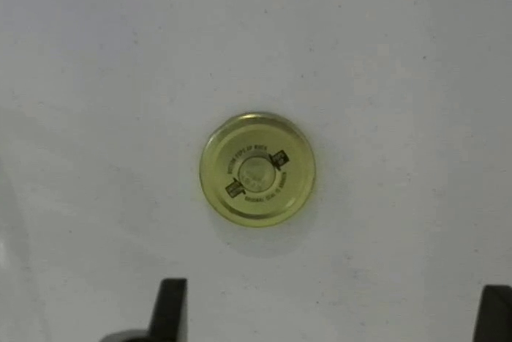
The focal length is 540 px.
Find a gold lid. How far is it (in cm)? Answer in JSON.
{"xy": [257, 159], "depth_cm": 29.5}
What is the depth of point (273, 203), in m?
0.306
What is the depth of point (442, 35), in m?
0.277
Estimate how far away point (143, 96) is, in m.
0.294
